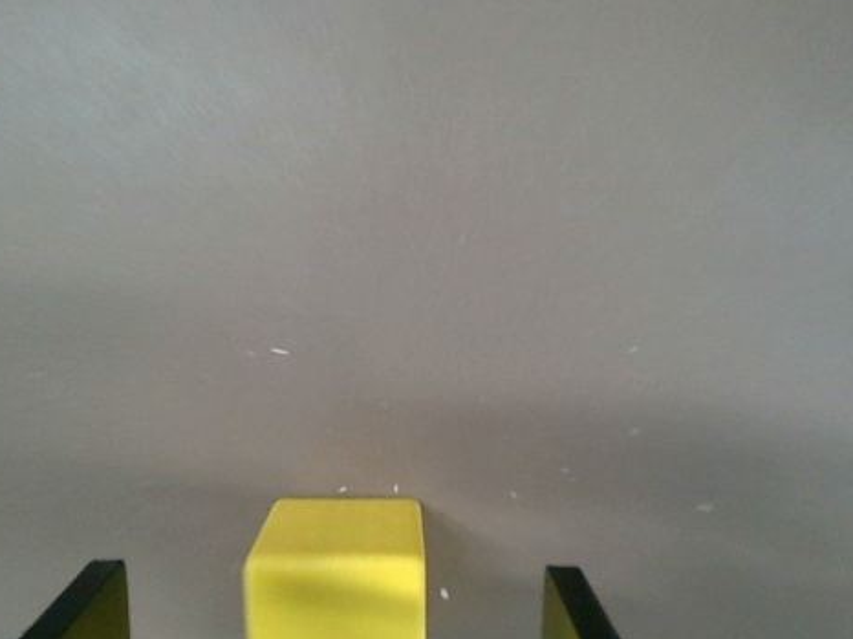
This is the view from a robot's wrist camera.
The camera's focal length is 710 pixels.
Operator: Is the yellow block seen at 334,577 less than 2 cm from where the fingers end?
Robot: no
